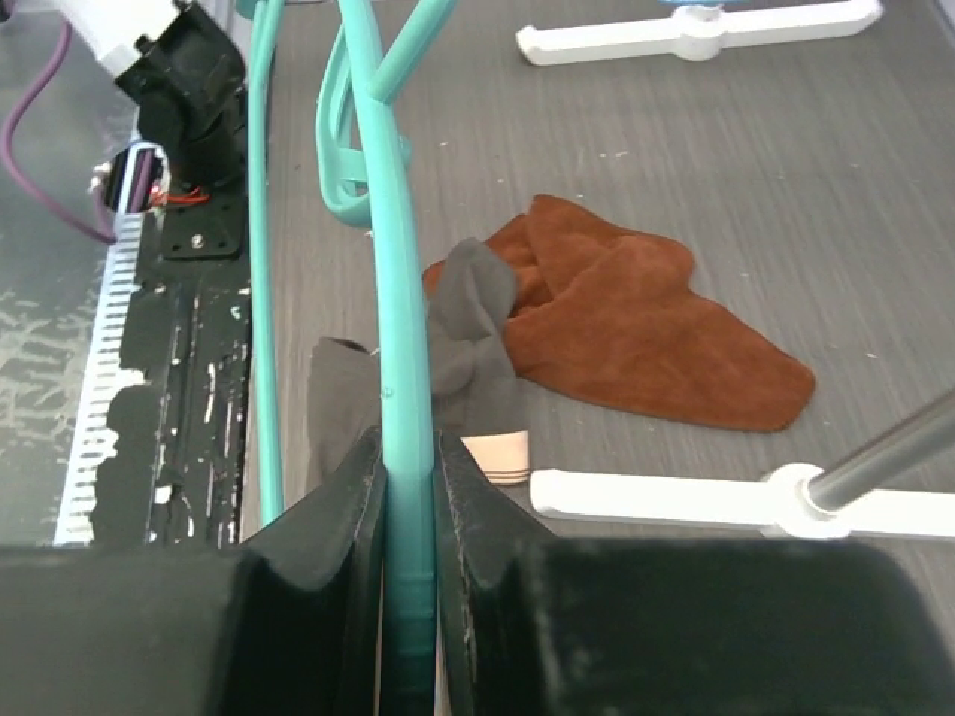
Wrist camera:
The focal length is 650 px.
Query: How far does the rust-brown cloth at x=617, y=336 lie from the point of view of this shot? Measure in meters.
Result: Roughly 0.472 m from the viewpoint.
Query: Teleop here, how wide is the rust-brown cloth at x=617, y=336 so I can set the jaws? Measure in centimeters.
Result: roughly 14.1 cm
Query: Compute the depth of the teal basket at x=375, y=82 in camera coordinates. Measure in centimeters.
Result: 14.1 cm.
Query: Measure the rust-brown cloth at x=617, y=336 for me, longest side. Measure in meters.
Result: Roughly 0.237 m.
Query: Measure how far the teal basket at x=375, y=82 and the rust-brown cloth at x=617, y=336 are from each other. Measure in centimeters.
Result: That's roughly 36.7 cm.
